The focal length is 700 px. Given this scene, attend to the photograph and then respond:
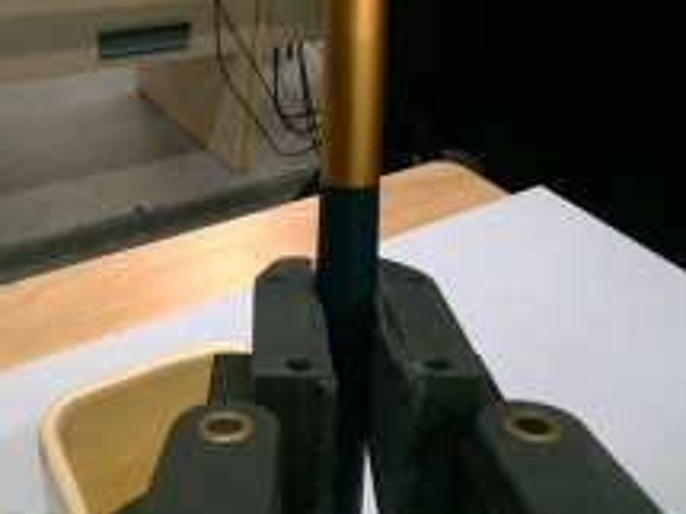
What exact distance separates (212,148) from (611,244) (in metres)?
1.41

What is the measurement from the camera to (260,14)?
1.58 meters

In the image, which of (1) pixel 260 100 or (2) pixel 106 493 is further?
(1) pixel 260 100

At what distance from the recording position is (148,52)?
1450 mm

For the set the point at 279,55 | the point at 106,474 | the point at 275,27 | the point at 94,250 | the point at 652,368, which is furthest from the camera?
the point at 279,55

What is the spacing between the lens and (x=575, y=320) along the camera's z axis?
47.5 centimetres

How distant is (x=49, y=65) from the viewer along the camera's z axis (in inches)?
52.01

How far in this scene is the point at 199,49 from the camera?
152.7 centimetres

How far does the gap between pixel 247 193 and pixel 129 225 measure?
315mm

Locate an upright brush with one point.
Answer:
(355, 87)

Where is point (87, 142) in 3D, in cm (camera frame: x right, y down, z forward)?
(-67.7, -30.5, 178.1)

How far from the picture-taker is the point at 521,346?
1.453 feet

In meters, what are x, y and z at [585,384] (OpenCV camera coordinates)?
(0.142, 0.076, 0.423)

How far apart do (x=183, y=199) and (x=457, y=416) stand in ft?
5.28

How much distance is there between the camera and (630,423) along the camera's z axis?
403 millimetres

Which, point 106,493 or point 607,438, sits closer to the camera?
point 106,493

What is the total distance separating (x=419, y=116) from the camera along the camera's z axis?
160.9cm

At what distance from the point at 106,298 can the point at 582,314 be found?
316 mm
